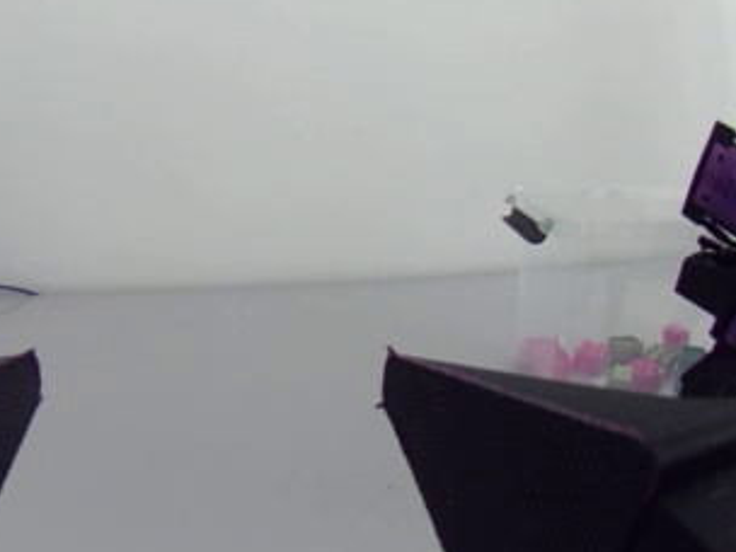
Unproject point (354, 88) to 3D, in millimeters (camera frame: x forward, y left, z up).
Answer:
(754, 11, 265)

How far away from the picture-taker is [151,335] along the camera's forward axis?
0.612 metres

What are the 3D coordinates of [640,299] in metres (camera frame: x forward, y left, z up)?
(0.397, -0.218, -0.022)

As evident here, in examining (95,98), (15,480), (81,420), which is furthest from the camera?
(95,98)

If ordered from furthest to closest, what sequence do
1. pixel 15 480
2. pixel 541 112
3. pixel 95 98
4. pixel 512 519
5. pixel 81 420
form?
1. pixel 541 112
2. pixel 95 98
3. pixel 81 420
4. pixel 15 480
5. pixel 512 519

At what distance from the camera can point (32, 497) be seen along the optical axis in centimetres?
31.1

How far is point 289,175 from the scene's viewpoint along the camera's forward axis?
0.767m

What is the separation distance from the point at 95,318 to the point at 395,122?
1.652ft

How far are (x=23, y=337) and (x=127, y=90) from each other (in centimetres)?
37.1

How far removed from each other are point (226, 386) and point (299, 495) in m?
0.180

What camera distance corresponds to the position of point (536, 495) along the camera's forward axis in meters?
0.068

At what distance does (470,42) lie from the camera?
2.543 feet

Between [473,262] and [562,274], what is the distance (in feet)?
1.567

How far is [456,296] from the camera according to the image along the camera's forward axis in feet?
2.540

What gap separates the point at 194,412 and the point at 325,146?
1.468 feet

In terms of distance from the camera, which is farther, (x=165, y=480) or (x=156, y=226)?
(x=156, y=226)

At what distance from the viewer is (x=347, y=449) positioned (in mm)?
419

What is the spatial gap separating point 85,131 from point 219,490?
22.23 inches

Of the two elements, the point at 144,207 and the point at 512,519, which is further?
the point at 144,207

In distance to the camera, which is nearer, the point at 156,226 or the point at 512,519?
the point at 512,519

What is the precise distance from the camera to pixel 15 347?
0.536 m

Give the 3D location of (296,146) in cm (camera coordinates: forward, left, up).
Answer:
(75.8, 9.8, 18.3)

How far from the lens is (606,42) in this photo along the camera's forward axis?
32.64 inches
